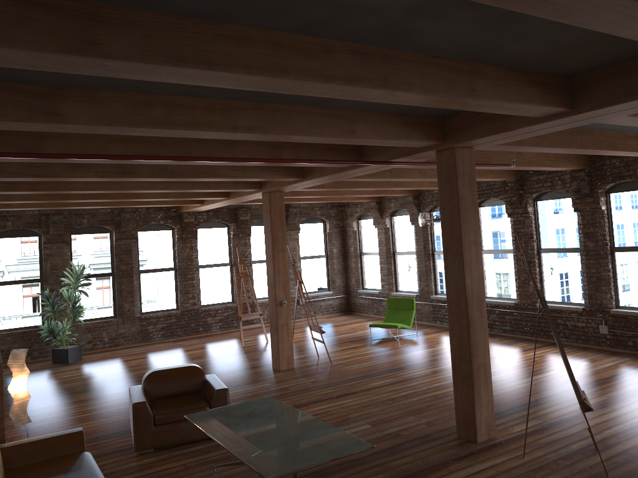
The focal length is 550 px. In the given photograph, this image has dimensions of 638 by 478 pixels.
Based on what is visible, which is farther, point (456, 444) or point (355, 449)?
point (456, 444)

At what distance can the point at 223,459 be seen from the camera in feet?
18.7

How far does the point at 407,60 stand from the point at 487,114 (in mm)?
1977

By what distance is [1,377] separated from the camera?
17.5 feet

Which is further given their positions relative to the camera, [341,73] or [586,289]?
[586,289]

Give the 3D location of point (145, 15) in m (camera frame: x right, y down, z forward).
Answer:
(-0.85, -0.98, 2.71)

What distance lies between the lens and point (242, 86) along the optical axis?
3.22 metres

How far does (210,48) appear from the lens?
2.88 meters

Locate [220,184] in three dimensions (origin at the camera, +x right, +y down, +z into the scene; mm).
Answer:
(-1628, -478, 9101)

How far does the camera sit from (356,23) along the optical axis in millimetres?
3062

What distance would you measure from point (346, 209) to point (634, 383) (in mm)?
9536

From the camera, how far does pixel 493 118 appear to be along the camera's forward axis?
522 centimetres

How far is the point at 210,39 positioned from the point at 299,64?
536 millimetres

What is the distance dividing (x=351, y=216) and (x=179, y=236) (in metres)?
4.89

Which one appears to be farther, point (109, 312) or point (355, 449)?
point (109, 312)

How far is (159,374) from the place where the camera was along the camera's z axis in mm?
6691

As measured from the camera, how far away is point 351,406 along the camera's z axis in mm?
7196

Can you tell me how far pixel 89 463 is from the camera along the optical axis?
4.75 meters

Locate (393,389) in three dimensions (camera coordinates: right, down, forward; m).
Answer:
(1.06, 2.51, 7.88)

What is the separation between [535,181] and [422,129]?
19.0 ft

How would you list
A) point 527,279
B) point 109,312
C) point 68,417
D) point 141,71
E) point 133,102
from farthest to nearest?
1. point 109,312
2. point 527,279
3. point 68,417
4. point 133,102
5. point 141,71

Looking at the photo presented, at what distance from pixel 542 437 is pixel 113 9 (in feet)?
18.4

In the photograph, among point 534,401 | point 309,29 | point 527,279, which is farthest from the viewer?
point 527,279
